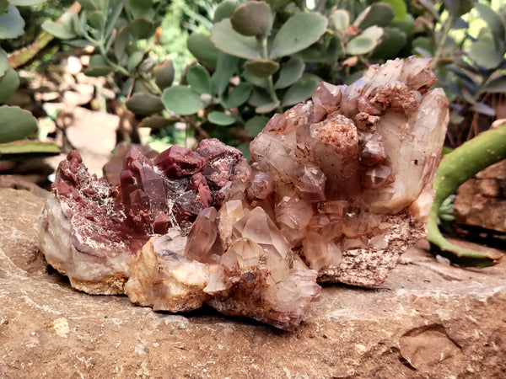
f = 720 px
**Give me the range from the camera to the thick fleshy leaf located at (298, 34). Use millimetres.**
about 456 millimetres

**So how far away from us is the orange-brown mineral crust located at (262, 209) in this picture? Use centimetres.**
about 34.2 centimetres

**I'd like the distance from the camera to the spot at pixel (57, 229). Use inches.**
about 13.7 inches

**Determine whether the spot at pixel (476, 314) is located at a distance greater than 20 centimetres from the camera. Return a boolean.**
true

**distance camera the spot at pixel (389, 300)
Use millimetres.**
about 356 millimetres

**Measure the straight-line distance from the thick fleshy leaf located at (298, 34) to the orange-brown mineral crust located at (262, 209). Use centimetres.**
about 15.8 centimetres

